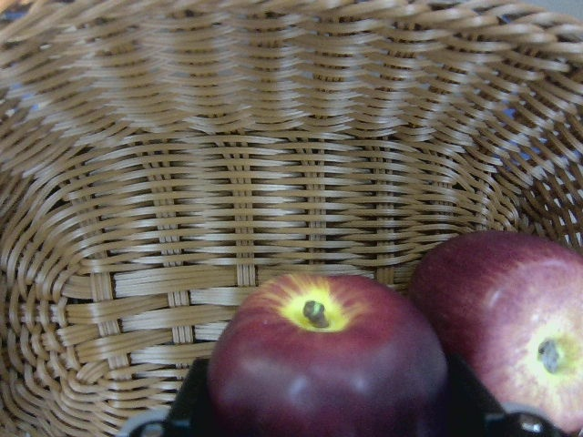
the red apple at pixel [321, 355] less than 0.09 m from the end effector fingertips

yes

